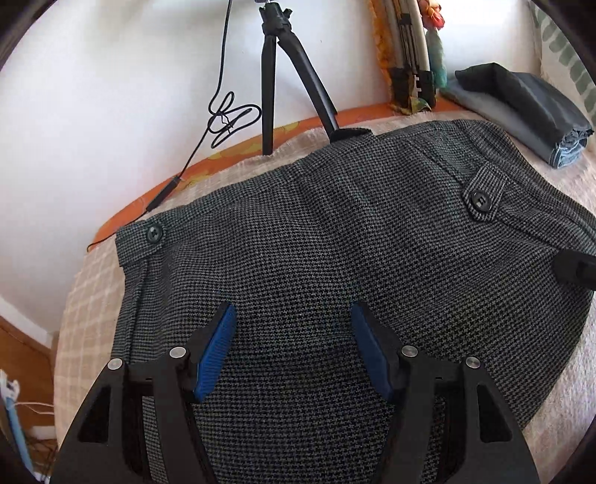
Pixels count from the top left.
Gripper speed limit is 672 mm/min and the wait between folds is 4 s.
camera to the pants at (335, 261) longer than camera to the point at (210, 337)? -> yes
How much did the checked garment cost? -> Can't tell from the photo
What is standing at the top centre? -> It is a black tripod.
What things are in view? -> Dark checked garment, tripod, cable, folded clothes, table, gripper jaws
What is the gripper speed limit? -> The gripper speed limit is 672 mm/min.
